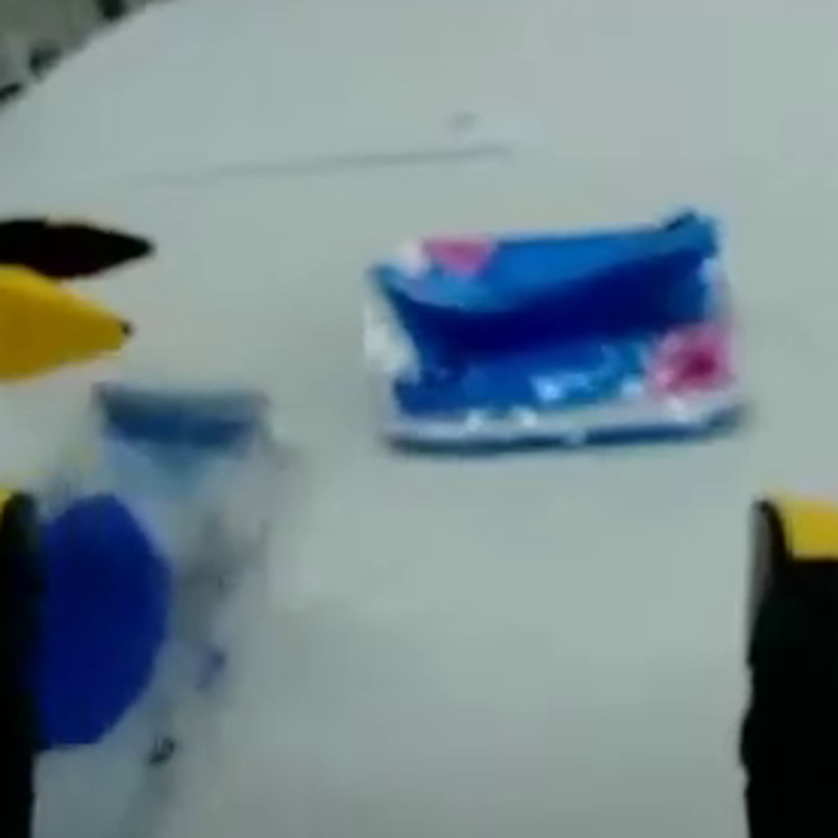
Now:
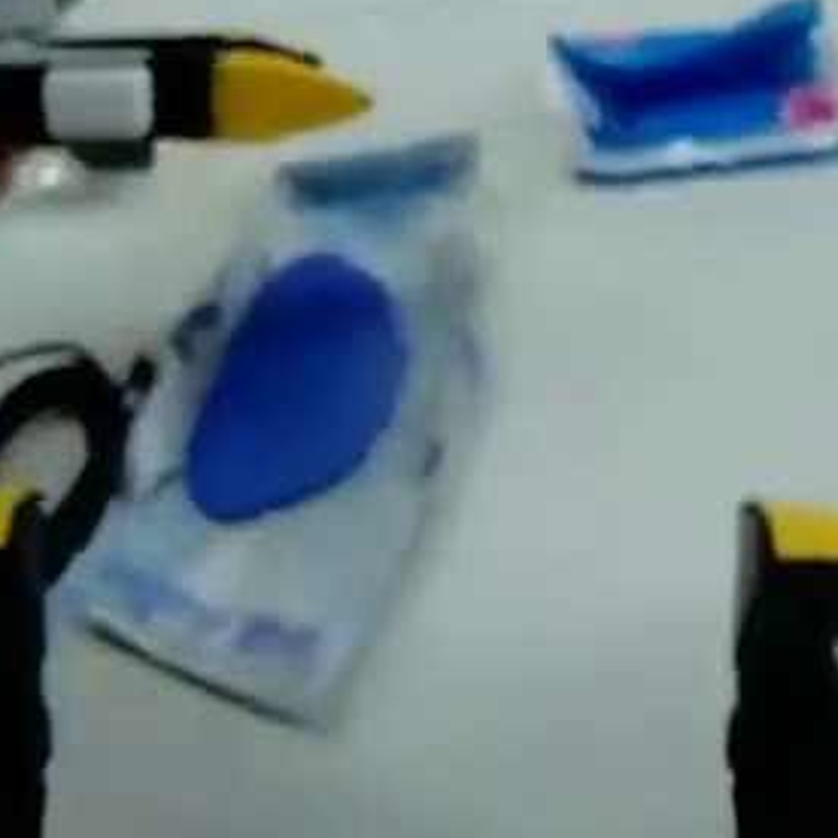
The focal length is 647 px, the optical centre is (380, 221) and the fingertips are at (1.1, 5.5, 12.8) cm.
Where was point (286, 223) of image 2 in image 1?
[95, 450]
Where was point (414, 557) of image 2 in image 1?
[152, 820]
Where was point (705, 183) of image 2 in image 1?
[543, 458]
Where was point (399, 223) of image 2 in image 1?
[184, 479]
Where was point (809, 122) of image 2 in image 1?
[681, 386]
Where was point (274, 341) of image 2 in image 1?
[63, 581]
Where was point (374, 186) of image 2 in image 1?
[168, 431]
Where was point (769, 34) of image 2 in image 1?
[647, 268]
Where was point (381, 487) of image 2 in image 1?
[118, 761]
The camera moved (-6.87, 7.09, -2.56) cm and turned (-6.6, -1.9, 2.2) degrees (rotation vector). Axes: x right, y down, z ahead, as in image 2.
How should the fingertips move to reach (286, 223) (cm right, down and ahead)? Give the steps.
Match in image 1: (95, 450)
Lens distortion: too large to triangulate
Depth ≈ 28.6 cm
Right of the camera = (x − centre x) × depth ÷ focal length = (286 − 380) × 28.6 ÷ 647 = -4.2 cm
Down from the camera = (y − centre y) × depth ÷ focal length = (223 − 221) × 28.6 ÷ 647 = 0.1 cm
From the fingertips = (right, down, depth) − fingertips = (-4.2, 0.1, 28.6) − (1.1, 5.5, 12.8) = (-5.3, -5.4, 15.8) cm
If I closed now, would that point be between the fingertips? no
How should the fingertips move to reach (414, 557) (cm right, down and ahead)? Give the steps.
Match in image 1: (152, 820)
Lens distortion: too large to triangulate
Depth ≈ 16.9 cm
Right of the camera ≈ 1.0 cm
Down from the camera ≈ 9.7 cm
From the fingertips = (right, down, depth) − fingertips = (1.0, 9.7, 16.9) − (1.1, 5.5, 12.8) = (-0.1, 4.2, 4.1) cm
If I closed now, would that point be between the fingertips? no
